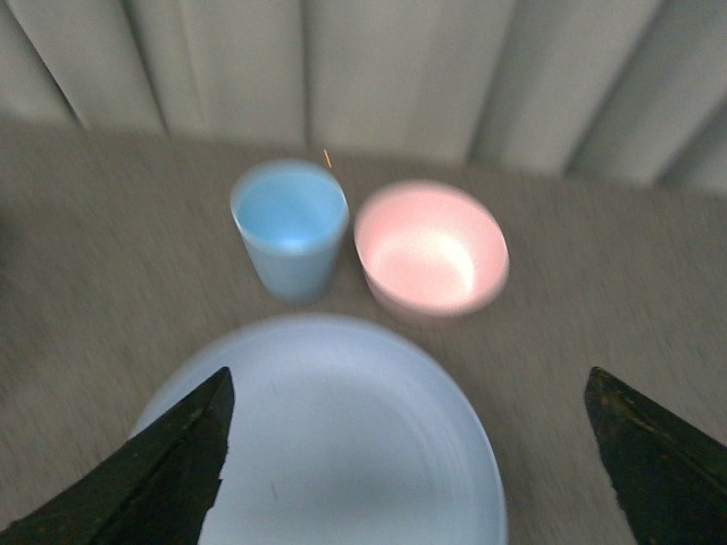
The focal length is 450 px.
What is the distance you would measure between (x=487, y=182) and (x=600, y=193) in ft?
0.398

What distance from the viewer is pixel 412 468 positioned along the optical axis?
0.296 m

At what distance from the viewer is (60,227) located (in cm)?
38.5

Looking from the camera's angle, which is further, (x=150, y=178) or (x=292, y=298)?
(x=150, y=178)

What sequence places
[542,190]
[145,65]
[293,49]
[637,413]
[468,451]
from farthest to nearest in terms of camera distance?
[542,190] → [145,65] → [293,49] → [468,451] → [637,413]

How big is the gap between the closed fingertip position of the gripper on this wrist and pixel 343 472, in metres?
0.218

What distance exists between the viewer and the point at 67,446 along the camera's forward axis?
0.290 metres

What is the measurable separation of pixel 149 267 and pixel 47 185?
0.141 m

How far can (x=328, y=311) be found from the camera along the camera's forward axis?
360mm

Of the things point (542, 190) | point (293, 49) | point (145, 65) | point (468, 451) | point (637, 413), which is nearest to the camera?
point (637, 413)

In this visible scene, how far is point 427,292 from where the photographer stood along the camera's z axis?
377 millimetres

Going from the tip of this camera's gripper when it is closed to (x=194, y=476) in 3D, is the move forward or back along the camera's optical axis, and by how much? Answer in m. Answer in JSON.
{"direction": "back", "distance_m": 0.019}

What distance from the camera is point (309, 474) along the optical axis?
28.8 centimetres

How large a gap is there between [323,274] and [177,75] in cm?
24.6

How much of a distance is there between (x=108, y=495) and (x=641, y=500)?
3.57 inches

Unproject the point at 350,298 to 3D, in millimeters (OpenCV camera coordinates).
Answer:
(-11, 16, 368)

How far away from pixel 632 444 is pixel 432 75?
36.5 cm

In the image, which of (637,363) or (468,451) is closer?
(468,451)

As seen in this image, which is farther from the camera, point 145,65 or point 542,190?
point 542,190

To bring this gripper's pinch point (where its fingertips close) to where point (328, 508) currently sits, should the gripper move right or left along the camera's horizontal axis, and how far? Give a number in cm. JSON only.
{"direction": "left", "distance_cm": 3.0}

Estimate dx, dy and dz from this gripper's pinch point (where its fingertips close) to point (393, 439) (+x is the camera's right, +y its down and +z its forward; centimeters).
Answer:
(1.2, 8.7, 20.5)

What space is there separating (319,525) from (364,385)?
0.303 feet

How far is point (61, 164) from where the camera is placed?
1.392 ft

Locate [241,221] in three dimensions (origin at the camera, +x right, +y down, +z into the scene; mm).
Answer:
(-84, -38, 311)

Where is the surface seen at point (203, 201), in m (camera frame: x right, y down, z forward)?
(-0.146, -0.070, 0.413)

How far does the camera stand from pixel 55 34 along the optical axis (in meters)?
0.359

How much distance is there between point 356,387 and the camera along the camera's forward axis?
1.054ft
